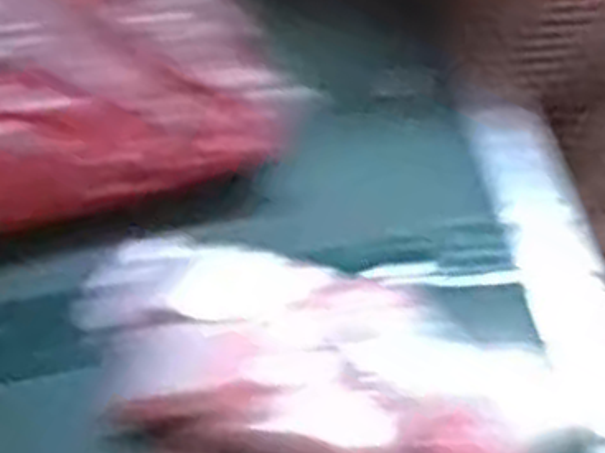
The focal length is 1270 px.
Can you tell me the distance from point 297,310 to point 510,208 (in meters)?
0.177

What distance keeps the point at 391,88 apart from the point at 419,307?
0.750ft

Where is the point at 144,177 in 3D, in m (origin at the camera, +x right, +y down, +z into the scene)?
(-0.091, -0.028, 0.749)

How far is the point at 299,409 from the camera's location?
2.086 ft

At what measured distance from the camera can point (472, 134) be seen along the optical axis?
838 millimetres

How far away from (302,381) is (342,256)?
0.415 feet

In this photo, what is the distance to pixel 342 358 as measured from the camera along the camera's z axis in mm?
655

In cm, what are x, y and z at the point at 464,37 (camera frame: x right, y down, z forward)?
(11.5, -13.4, 89.1)

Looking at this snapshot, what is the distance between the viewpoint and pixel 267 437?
24.77 inches

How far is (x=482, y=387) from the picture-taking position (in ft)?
2.170

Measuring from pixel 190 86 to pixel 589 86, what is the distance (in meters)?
0.365

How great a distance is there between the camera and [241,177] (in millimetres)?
782

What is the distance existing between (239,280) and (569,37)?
1.326 feet

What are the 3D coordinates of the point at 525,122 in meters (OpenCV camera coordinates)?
(0.150, -0.070, 0.846)

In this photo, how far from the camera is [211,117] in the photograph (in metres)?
0.776

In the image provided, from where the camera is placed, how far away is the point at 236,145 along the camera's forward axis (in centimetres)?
77.8

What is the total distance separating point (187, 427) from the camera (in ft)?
2.103
